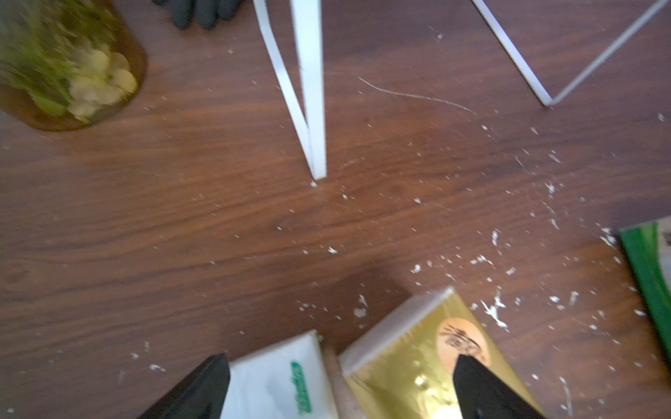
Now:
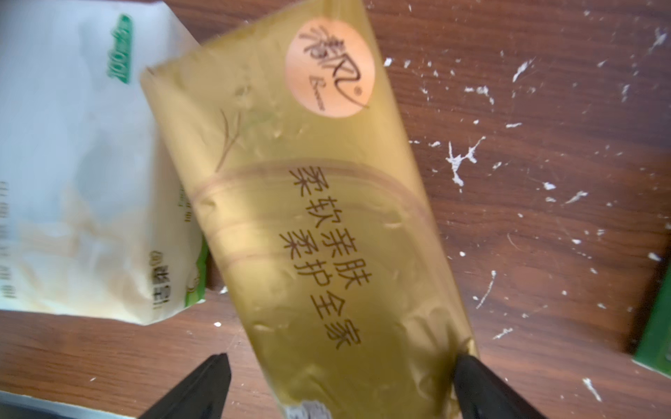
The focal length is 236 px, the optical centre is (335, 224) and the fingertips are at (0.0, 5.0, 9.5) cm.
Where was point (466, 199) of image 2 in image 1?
[514, 335]
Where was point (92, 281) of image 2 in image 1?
out of view
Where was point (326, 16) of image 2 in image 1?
[449, 317]
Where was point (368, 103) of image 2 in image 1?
[487, 364]
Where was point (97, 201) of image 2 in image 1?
out of view
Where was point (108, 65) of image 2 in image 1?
[297, 406]
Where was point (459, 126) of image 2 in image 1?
[481, 287]
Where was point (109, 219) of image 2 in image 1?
out of view
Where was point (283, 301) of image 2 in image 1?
out of view
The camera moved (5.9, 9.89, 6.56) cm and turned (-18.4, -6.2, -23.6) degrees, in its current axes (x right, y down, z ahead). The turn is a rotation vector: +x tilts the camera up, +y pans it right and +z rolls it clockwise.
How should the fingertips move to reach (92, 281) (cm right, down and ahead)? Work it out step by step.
Match in image 1: out of view, so can't triangulate
Estimated depth ≈ 9.9 cm
Right of the camera ≈ -10.3 cm
Down from the camera ≈ 2.2 cm
From the fingertips = (right, down, depth) − fingertips = (-10.3, 2.2, 9.9) − (0.0, 5.0, 9.5) = (-10.3, -2.8, 0.4) cm
Between the fingers? no
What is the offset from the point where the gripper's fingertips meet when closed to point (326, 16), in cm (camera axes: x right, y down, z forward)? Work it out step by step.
Match in image 1: (449, 317)
Lens distortion: small
Corrected for the turn = (449, 317) rotated by (18.4, 6.2, 23.6) degrees = (438, 281)
Shift in y = 281 − 16 = 265 px
Pixels from centre = 281 − 224 = 57 px
Depth = (focal length × move down − pixels from centre × move ahead) ÷ shift = (236 × 9.89 − 57 × 6.56) ÷ 265 = (2334.04 − 373.92) ÷ 265 = 1960.12 ÷ 265 = 7.4 cm
Right of the camera ≈ -0.3 cm
Down from the camera ≈ -6.2 cm
From the fingertips = (right, down, depth) − fingertips = (-0.3, -6.2, 7.4) − (0.0, 5.0, 9.5) = (-0.3, -11.2, -2.1) cm
Between the fingers? no
